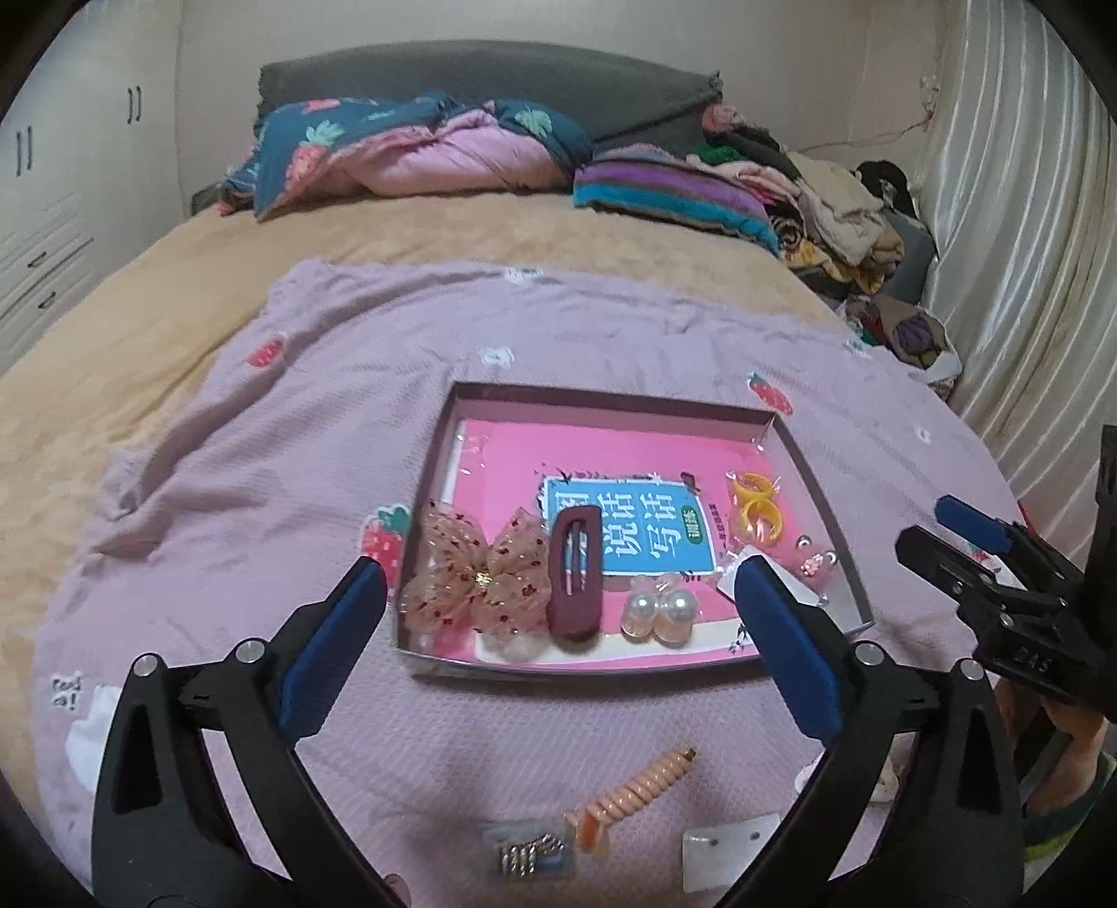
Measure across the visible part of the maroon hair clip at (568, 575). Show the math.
True span: about 3.2 cm
Opposite edges: (548, 575), (602, 577)
Span in the image = sqrt((602 - 548)^2 + (577 - 575)^2) = 54 px
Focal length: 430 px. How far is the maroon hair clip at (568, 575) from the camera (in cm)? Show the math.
Depth = focal length * true span / span in the image = 430 * 3.2 / 54 = 25.5 cm
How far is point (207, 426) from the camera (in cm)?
28.0
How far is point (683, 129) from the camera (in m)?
1.518
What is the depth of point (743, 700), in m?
0.213
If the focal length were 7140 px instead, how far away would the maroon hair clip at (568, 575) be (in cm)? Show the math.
Depth = focal length * true span / span in the image = 7140 * 3.2 / 54 = 423.1 cm
